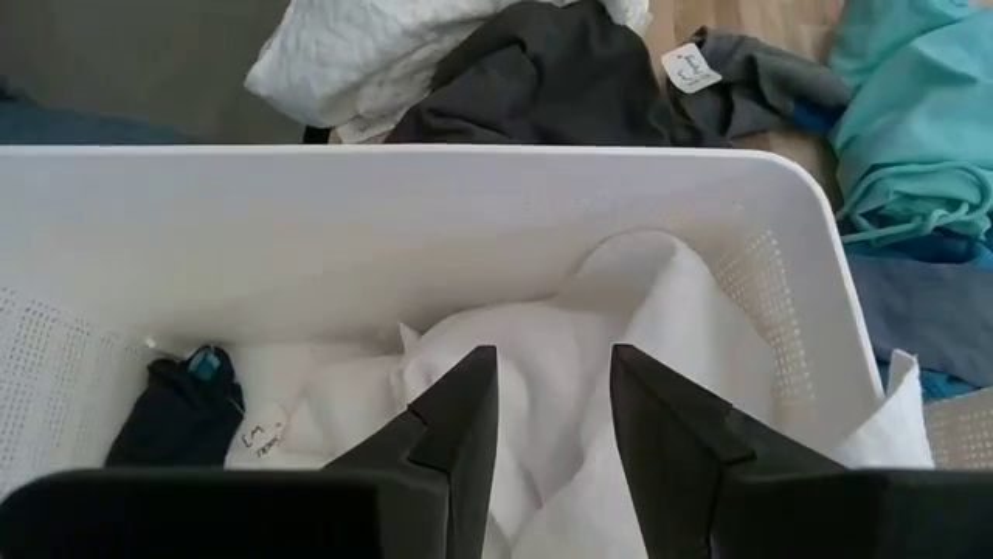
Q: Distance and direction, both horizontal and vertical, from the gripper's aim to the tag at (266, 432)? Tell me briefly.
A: It needs 172 mm to the left and 159 mm down.
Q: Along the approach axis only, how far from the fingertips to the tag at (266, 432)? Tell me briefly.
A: It's 185 mm.
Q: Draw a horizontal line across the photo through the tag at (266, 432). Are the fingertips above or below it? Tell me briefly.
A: The fingertips appear above the tag at (266, 432) in the photo.
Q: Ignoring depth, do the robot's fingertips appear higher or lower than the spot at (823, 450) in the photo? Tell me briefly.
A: In the photo, the robot's fingertips appear higher than the spot at (823, 450).
